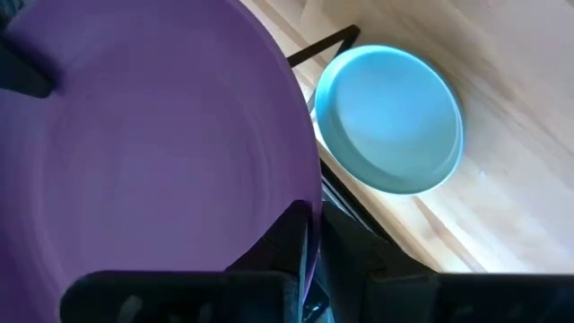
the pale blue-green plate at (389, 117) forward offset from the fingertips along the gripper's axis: 25 centimetres.
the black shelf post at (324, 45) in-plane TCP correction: Right by 2 centimetres / up by 7 centimetres.
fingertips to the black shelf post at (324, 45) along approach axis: 20 centimetres.
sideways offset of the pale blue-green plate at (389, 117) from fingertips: Right by 11 centimetres.
